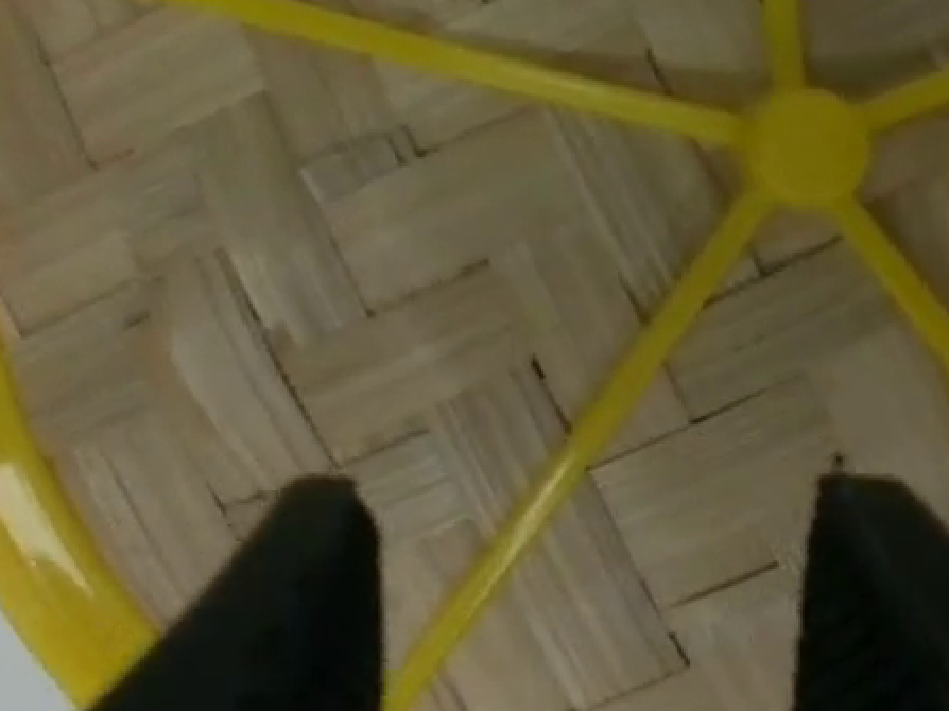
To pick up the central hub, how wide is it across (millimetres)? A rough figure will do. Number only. 15
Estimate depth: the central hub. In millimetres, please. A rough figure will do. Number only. 230
